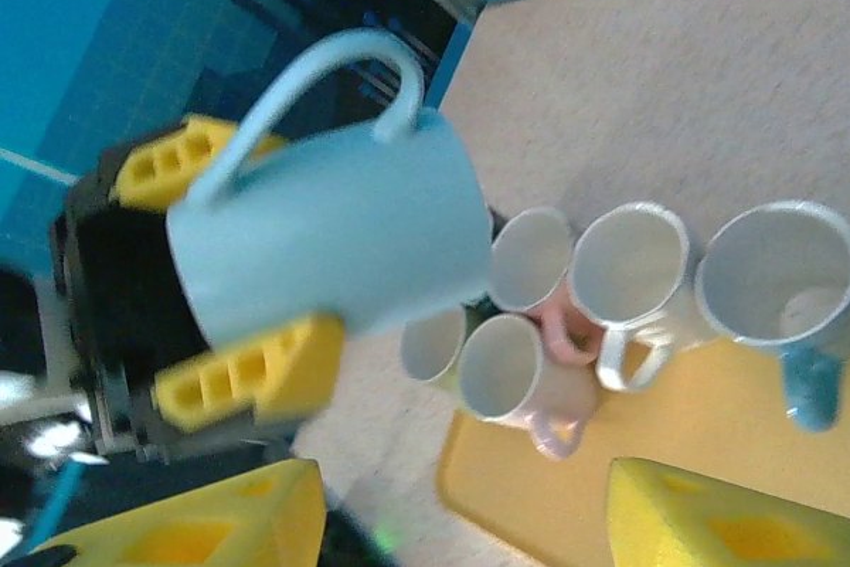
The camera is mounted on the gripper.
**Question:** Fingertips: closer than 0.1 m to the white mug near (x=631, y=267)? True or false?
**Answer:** False

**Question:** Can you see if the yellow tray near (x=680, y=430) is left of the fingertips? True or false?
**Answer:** False

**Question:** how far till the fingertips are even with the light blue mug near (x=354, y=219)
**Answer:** The light blue mug near (x=354, y=219) is 10.8 cm ahead.

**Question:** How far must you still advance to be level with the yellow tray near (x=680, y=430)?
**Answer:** Looks like 24.6 cm.

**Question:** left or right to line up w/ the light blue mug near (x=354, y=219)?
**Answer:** Left, as far as I can tell.

